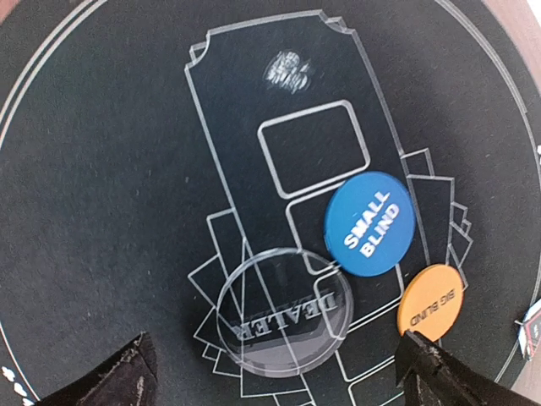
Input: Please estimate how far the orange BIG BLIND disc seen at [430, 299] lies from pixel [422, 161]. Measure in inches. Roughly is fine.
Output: 3 inches
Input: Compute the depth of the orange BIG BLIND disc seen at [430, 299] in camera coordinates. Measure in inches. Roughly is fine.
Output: 5 inches
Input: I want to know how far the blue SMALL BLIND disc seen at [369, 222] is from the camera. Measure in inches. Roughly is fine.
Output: 5 inches
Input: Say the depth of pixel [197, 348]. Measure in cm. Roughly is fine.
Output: 11 centimeters
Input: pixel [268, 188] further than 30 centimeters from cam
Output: nope
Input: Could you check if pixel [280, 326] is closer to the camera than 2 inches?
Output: nope
